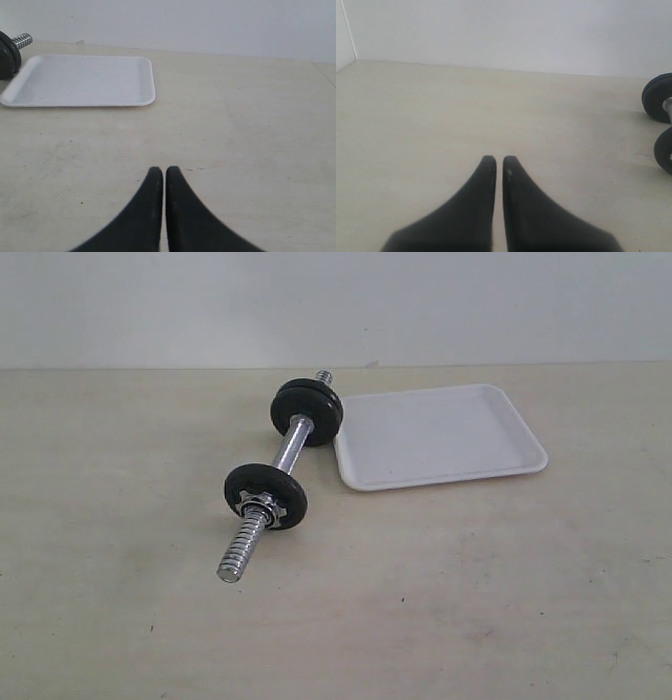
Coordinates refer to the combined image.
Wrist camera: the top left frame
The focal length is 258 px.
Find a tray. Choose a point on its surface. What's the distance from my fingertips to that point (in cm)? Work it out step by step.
Where the fingertips would meet: at (166, 182), depth ≈ 12.0 cm
Tray: at (79, 81), depth ≈ 51.5 cm
Ahead = object depth - fingertip depth = 51.5 - 12.0 = 39.5 cm
Right of the fingertips ≈ -17.4 cm
Down from the fingertips ≈ -9.5 cm
Total distance = √(ahead² + right² + down²) = √(39.5² + (-17.4)² + (-9.5)²) = 44.2 cm
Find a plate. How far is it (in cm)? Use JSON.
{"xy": [89, 81], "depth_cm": 51.8}
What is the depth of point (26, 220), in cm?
27.5
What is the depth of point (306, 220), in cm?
29.8
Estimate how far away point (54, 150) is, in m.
0.36
